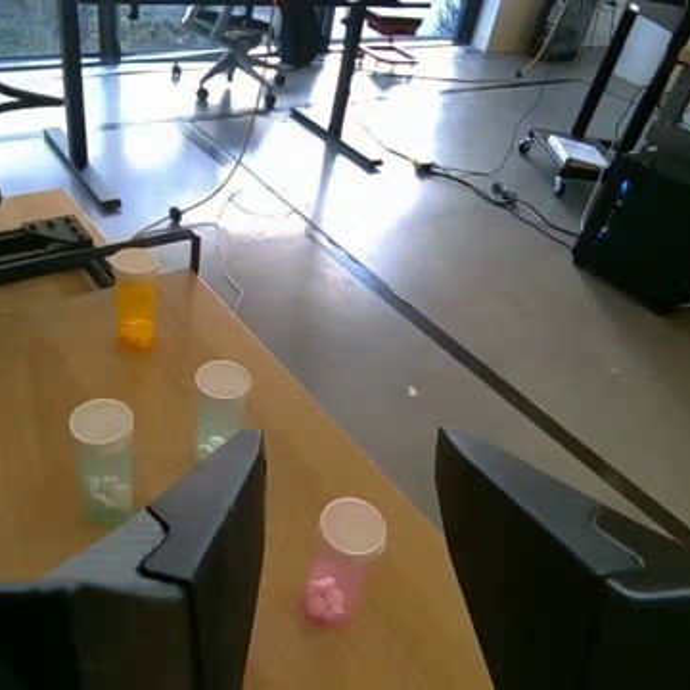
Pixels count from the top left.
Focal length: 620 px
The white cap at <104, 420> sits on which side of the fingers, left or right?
left
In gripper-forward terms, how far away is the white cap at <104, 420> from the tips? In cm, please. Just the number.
13.8
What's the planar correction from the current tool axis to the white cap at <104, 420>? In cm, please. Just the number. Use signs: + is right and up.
-9.4, -6.6
